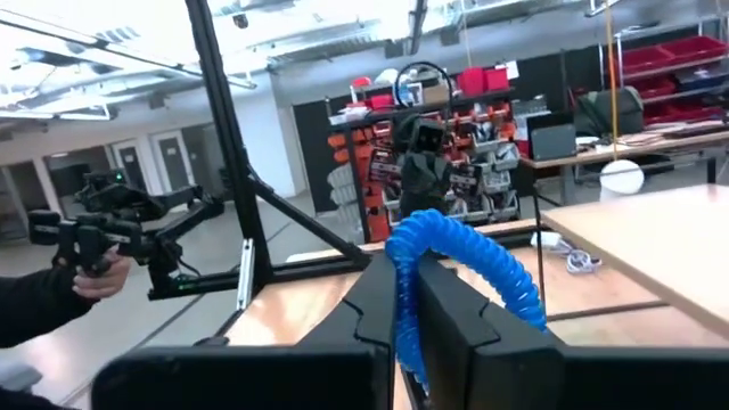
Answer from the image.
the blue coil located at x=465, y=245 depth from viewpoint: 0.3 ft.
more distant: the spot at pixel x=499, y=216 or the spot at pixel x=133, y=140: The spot at pixel x=133, y=140.
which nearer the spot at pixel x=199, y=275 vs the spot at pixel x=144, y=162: The spot at pixel x=199, y=275.
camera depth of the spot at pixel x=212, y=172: 15.2 ft.
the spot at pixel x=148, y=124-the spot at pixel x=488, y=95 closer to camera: The spot at pixel x=488, y=95.
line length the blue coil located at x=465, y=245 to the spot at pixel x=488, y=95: 7.5 ft.
